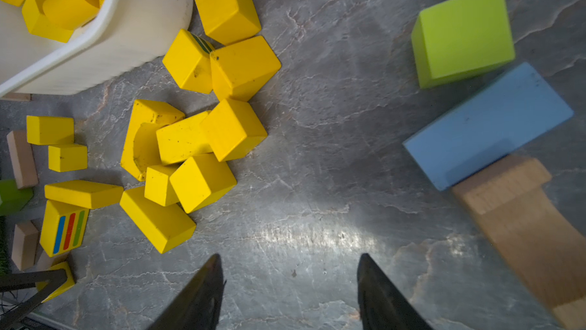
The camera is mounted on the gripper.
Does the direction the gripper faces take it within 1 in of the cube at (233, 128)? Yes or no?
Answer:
no
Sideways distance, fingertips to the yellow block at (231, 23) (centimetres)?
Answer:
3.9 cm left or so.
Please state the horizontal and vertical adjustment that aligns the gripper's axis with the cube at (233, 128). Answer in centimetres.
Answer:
It's 3.7 cm left and 3.3 cm up in the gripper's frame.
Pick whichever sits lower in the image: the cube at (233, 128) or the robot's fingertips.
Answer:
The robot's fingertips are lower in the image.
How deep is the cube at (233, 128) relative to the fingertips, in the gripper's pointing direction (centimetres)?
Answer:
That'd be 6.9 cm.
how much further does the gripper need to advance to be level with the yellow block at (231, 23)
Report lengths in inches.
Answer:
About 3.9 in, forward only.
